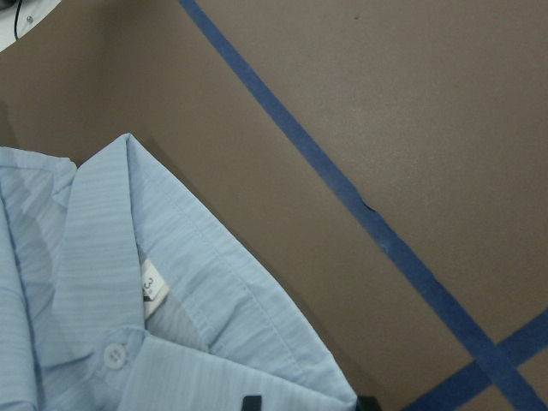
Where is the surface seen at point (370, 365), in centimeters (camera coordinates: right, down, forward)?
(3.9, 6.6, 16.3)

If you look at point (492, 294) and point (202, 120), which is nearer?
point (492, 294)

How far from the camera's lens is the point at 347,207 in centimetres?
19.4

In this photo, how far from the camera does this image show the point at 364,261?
0.18 metres

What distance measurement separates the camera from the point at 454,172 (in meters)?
0.18

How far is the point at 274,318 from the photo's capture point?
0.18m

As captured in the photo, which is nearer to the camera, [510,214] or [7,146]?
[510,214]

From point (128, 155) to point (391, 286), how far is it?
0.575ft

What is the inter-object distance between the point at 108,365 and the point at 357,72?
0.20m

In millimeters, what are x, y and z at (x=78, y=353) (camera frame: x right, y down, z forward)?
(-103, 78, 207)

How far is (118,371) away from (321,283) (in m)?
0.11

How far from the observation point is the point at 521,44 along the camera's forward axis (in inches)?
7.93

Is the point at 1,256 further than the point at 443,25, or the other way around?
the point at 1,256

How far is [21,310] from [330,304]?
180mm

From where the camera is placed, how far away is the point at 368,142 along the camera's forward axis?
0.673 ft

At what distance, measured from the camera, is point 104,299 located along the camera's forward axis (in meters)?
0.21

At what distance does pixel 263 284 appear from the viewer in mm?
188
